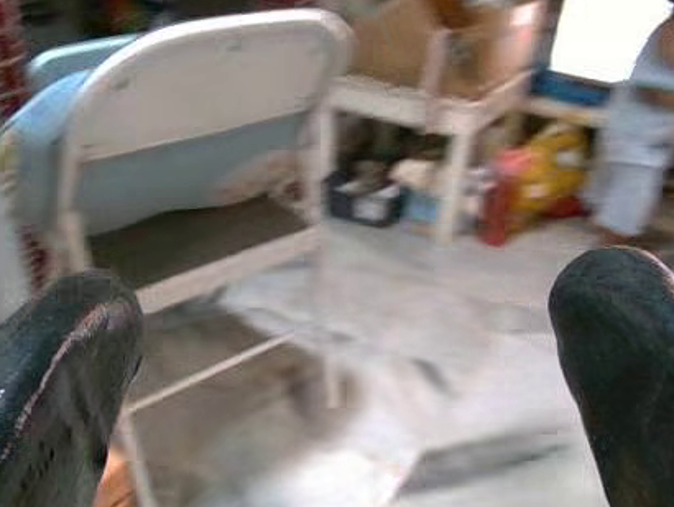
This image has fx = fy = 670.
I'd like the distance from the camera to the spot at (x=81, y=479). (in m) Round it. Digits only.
0.08

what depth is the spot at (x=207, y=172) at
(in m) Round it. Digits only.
0.99

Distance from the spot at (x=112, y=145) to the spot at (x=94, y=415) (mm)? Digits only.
791

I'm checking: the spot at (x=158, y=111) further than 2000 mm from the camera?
no

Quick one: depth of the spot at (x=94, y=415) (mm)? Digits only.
81

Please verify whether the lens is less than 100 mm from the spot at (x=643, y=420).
yes

